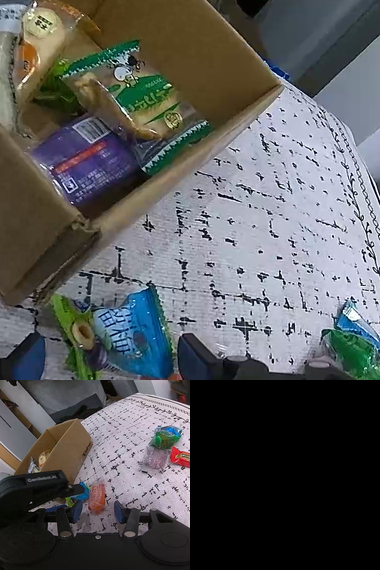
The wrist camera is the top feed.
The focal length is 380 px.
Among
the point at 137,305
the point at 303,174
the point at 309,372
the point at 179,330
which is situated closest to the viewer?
the point at 309,372

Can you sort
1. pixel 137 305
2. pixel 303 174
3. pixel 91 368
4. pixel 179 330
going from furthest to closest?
1. pixel 303 174
2. pixel 179 330
3. pixel 137 305
4. pixel 91 368

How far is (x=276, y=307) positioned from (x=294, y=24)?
130.4 centimetres

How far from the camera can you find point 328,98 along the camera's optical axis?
93.6cm

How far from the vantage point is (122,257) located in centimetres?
20.1

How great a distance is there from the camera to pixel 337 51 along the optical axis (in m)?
1.19

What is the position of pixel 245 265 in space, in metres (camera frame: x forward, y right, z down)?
(0.246, 0.038, 0.049)

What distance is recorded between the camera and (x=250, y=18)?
1545 millimetres

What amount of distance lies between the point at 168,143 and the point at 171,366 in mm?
113

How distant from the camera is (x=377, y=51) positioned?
32.45 inches

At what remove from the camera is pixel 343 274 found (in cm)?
32.2

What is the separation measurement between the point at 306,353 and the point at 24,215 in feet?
0.72

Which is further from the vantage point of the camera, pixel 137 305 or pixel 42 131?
pixel 42 131

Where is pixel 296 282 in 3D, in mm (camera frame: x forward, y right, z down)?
(269, 82, 66)

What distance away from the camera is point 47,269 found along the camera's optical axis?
0.11 m

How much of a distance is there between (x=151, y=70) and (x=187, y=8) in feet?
0.22

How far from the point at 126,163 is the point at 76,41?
13.8 cm

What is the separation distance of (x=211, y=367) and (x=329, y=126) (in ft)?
1.46

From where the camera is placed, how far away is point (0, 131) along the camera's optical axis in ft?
0.29

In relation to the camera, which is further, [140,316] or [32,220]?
[140,316]

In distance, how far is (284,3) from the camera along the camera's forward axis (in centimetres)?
136.2

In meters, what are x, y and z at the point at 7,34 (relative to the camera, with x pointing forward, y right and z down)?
(0.140, -0.074, -0.072)

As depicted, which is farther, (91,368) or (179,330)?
(179,330)
